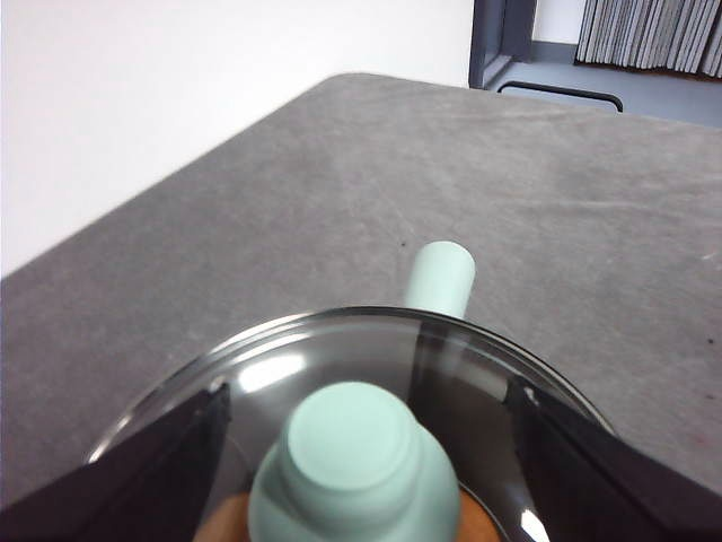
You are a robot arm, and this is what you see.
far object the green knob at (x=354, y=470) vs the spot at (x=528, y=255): The spot at (x=528, y=255).
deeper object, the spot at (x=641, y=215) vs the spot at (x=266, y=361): The spot at (x=641, y=215).
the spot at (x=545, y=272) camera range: 16.7 in.
